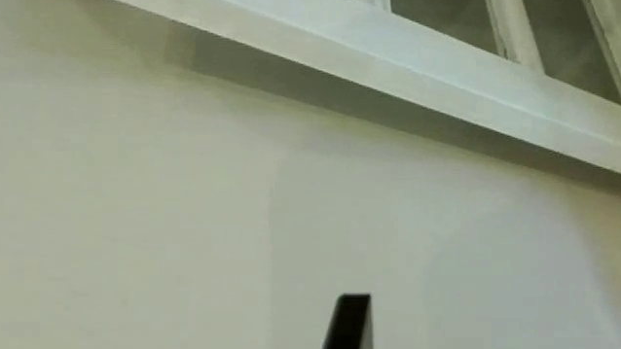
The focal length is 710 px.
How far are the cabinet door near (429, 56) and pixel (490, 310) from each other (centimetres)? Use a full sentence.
The estimated distance from pixel (490, 310) to the cabinet door near (429, 56) is 17.1 cm.
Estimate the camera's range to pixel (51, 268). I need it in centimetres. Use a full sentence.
Pixel (51, 268) is at a depth of 38.7 cm.
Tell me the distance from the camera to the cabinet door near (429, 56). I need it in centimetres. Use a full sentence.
Along the camera's viewing axis, the cabinet door near (429, 56) is 46.1 cm out.
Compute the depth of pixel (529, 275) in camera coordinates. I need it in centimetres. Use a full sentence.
The distance from the camera to pixel (529, 275) is 48.9 cm.
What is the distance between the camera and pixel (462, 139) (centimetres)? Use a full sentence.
The camera sees pixel (462, 139) at a depth of 56.4 cm.
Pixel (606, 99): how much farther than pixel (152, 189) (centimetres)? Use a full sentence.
The extra depth of pixel (606, 99) over pixel (152, 189) is 8.9 cm.
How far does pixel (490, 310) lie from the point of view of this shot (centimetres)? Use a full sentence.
Pixel (490, 310) appears at a camera distance of 45.7 cm.
